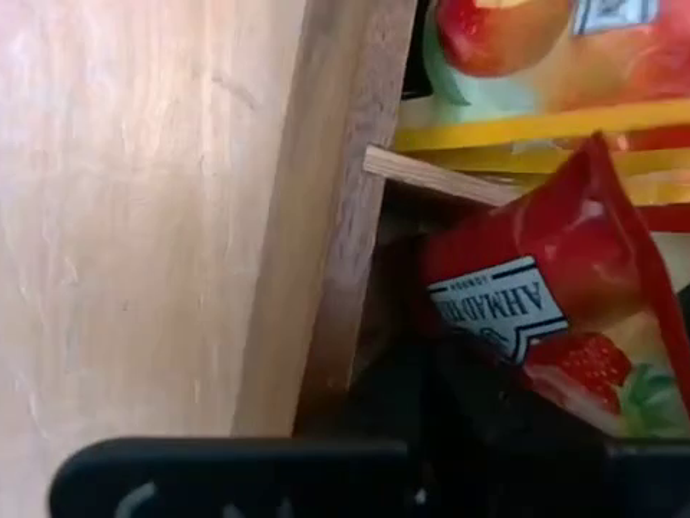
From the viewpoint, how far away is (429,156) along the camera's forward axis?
9.0 centimetres

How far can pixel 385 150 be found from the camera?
0.267ft

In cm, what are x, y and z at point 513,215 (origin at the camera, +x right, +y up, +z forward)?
(2.9, 0.8, 7.8)

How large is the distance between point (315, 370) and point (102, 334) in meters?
0.052

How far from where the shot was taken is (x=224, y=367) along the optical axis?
0.370ft

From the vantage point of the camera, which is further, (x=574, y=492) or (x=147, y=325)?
(x=147, y=325)

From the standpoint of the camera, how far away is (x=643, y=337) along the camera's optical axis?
66 mm

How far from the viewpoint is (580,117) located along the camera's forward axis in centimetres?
7.6

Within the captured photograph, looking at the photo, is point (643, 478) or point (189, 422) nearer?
point (643, 478)

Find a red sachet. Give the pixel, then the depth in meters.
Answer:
[545, 308], 0.075 meters

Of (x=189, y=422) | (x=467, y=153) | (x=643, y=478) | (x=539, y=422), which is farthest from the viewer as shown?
(x=189, y=422)

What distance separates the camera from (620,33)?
71 millimetres

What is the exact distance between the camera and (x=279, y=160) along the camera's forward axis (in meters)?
0.113

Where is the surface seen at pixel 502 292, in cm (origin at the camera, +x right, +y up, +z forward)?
(2.8, -0.6, 8.0)

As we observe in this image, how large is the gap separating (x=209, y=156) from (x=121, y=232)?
2.5 cm

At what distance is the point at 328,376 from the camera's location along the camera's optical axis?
0.267 feet

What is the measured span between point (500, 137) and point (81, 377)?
98 millimetres

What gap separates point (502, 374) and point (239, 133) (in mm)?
78
